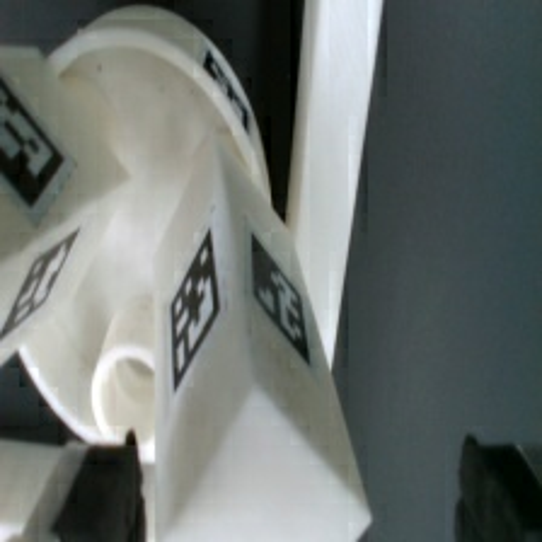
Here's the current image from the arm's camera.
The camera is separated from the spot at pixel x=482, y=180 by 17.4 centimetres.
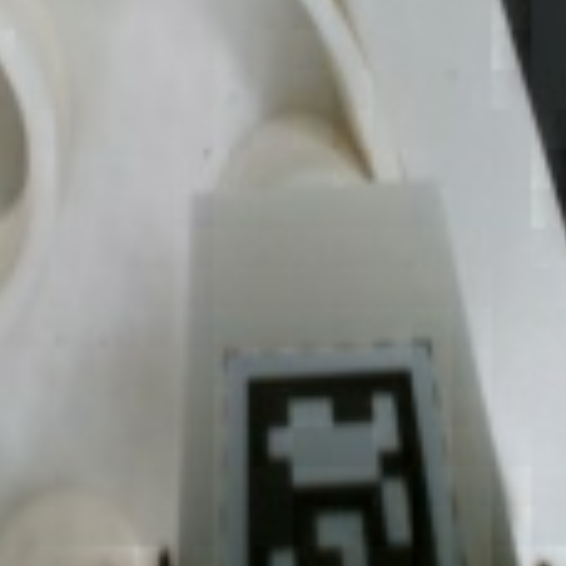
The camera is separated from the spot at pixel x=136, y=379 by 14.4 centimetres.
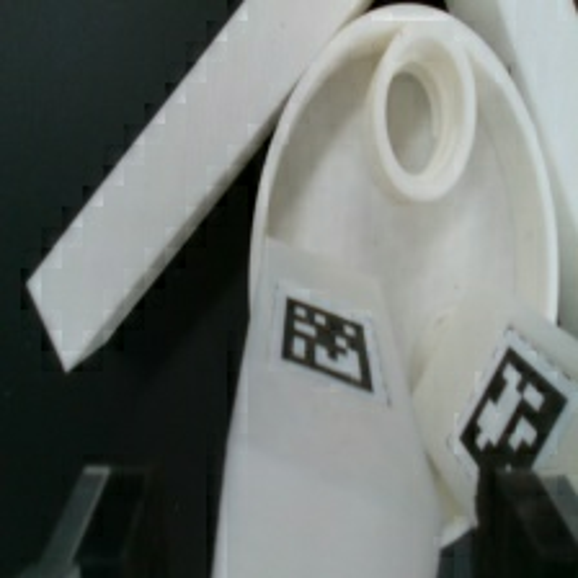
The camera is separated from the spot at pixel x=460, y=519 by 13.4 centimetres.
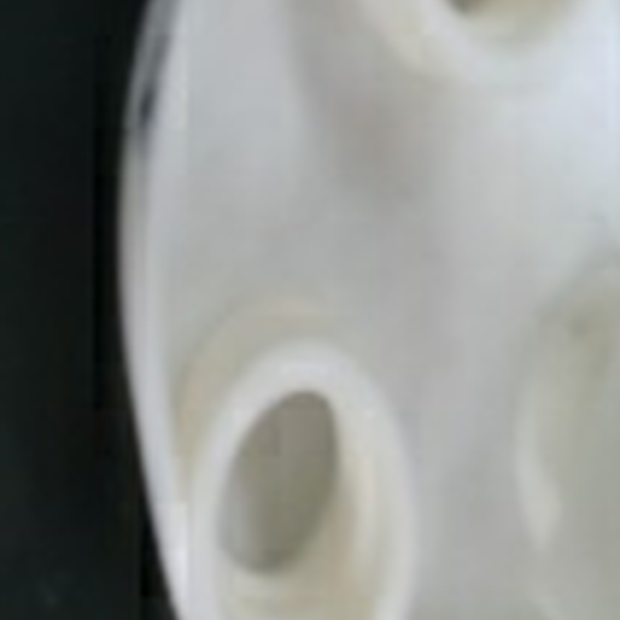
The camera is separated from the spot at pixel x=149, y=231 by 11.8 centimetres.
